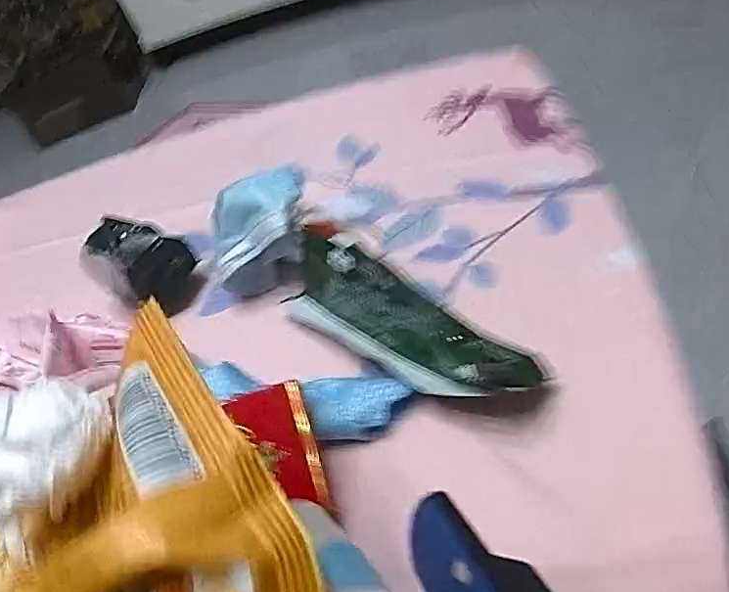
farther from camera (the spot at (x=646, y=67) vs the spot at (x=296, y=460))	The spot at (x=646, y=67).
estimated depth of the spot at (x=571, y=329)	0.278 meters.
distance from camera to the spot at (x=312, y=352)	0.306 meters.
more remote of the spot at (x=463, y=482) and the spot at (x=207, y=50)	The spot at (x=207, y=50).
